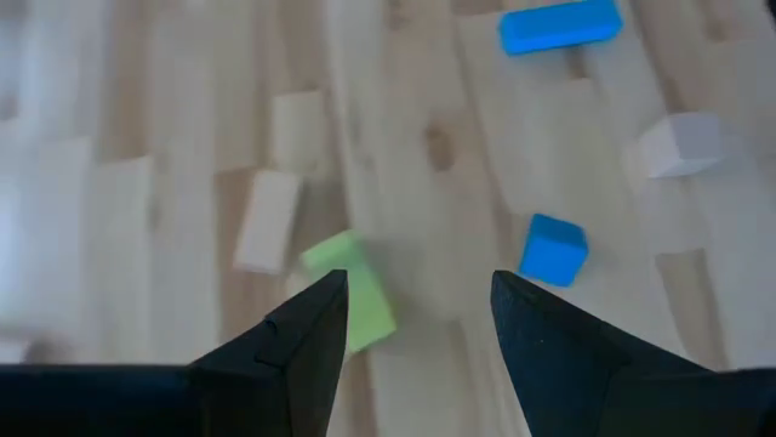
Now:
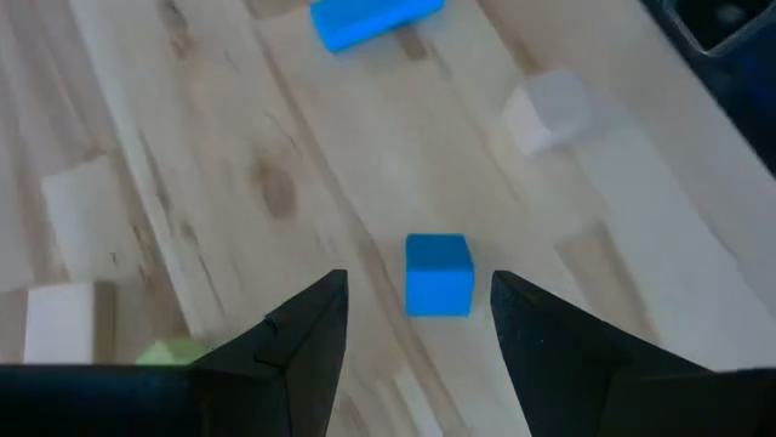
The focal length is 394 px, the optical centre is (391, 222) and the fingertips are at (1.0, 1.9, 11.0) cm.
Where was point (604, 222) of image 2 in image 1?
[705, 250]
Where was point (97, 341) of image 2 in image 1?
[294, 225]
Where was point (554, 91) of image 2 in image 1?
[696, 128]
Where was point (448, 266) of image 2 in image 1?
[565, 245]
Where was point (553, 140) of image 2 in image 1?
[683, 170]
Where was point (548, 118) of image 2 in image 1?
[684, 150]
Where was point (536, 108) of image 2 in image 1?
[675, 139]
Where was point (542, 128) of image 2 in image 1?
[676, 157]
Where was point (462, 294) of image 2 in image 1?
[570, 268]
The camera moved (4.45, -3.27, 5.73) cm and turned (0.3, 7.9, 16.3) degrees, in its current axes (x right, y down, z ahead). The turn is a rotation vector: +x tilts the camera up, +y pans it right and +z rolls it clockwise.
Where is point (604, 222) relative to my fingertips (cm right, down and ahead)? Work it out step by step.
Same point in image 1: (705, 250)
Lens distortion: small
Without the rotation = (705, 250) rotated by (-0.3, -7.9, -16.3) degrees = (621, 175)
Shift in y = 175 - 222 = -47 px
Pixels from centre = 175 - 222 = -47 px
Depth = (focal length * move down - pixels from centre * move ahead) / shift = (394 * (-3.27) - (-47) * 5.73) / (-47) = (-1288.38 - (-269.31)) / (-47) = -1019.07 / (-47) = 21.7 cm
Right of the camera = (x - centre x) * depth / focal length = (604 - 391) * 21.7 / 394 = 11.7 cm
Down from the camera = (y - centre y) * depth / focal length = (222 - 222) * 21.7 / 394 = 0.0 cm
Offset = (right, down, depth) - fingertips = (11.7, 0.0, 21.7) - (1.0, 1.9, 11.0) = (10.7, -1.9, 10.7) cm
Between the fingers? no
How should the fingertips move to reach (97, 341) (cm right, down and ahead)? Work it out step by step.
Same point in image 1: (294, 225)
Lens distortion: small
Without the rotation = (294, 225) rotated by (-0.3, -7.9, -16.3) degrees = (240, 263)
Shift in x = 240 - 97 = 143 px
Pixels from centre = 240 - 391 = -151 px
Depth = (focal length * move right - pixels from centre * move ahead) / shift = (394 * 4.45 - (-151) * 5.73) / 143 = (1753.3 - (-865.23)) / 143 = 2618.53 / 143 = 18.3 cm
Right of the camera: about -13.8 cm
Down from the camera: about 5.6 cm
Offset = (right, down, depth) - fingertips = (-13.8, 5.6, 18.3) - (1.0, 1.9, 11.0) = (-14.8, 3.7, 7.3) cm
Between the fingers? no
